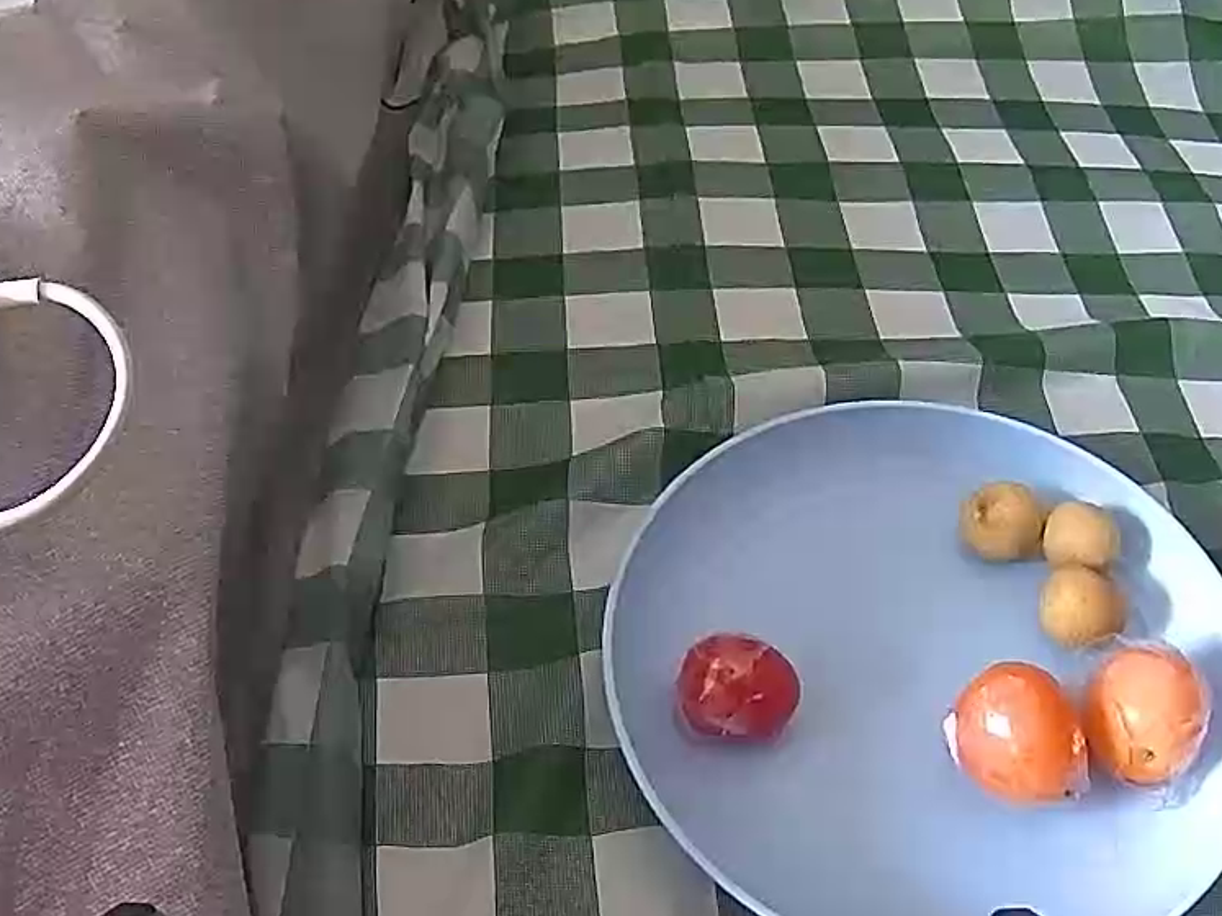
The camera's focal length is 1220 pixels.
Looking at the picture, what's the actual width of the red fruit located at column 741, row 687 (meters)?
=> 0.034
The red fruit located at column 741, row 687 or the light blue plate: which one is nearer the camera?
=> red fruit
